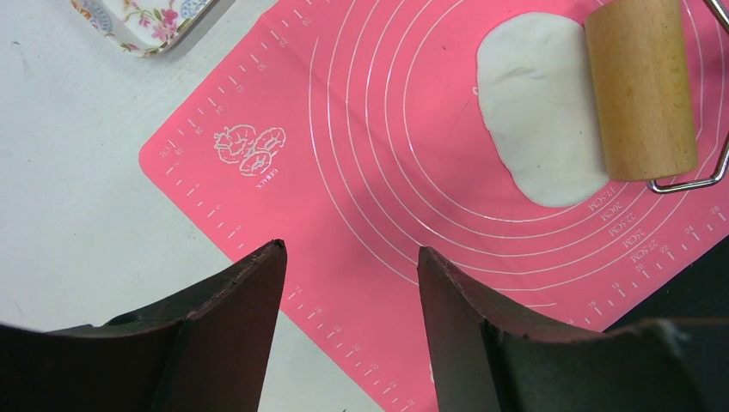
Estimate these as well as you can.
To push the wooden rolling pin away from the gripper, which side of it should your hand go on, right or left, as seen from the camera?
left
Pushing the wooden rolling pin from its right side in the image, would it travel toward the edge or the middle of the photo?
the middle
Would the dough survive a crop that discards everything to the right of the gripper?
no
